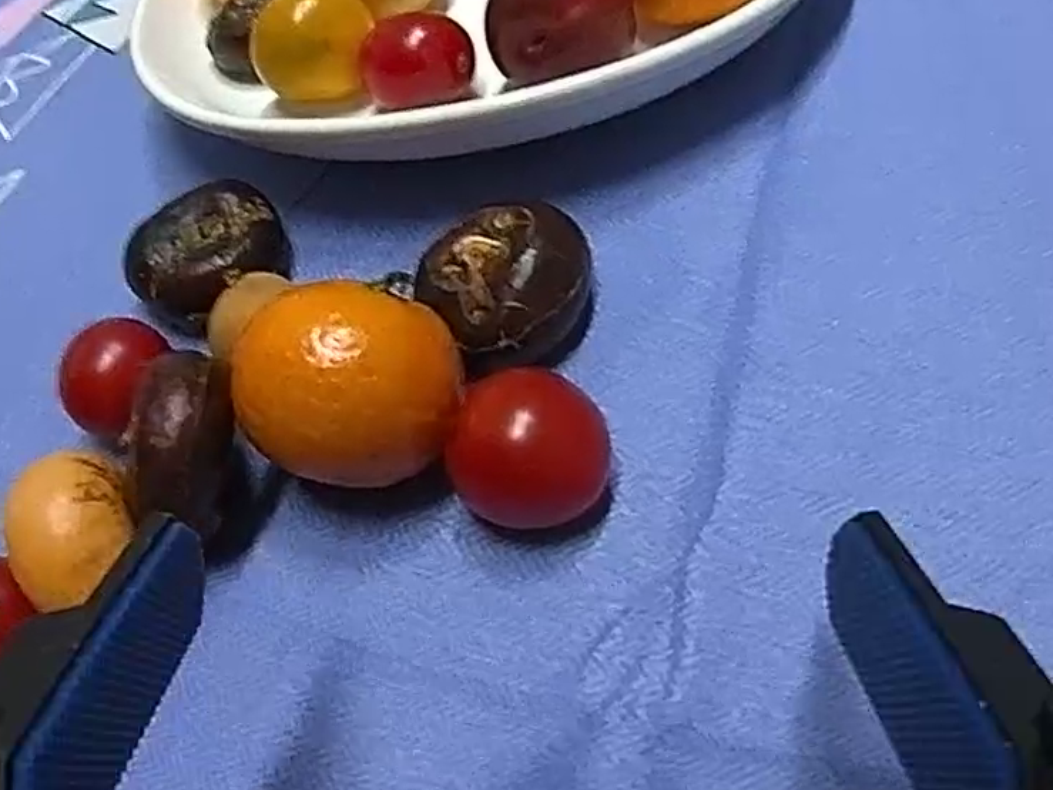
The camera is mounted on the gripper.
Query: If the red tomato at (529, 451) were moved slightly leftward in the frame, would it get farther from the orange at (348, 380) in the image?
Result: No
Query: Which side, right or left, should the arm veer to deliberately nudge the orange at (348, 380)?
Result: Left
